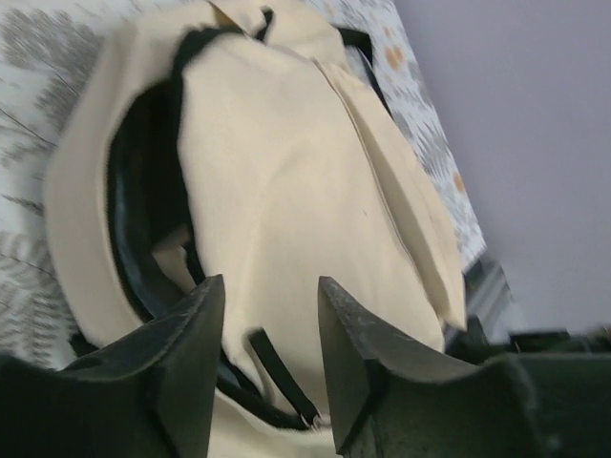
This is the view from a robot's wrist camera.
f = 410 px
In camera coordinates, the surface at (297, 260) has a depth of 212 millimeters.
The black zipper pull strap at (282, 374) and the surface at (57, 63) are 223 millimeters apart.
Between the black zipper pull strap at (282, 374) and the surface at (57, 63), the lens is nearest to the black zipper pull strap at (282, 374).
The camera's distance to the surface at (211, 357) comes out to 104 millimeters.
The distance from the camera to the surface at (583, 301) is 717 millimeters.
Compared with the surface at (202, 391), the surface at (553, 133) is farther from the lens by 589 millimeters.
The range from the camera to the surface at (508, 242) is 758 millimeters.
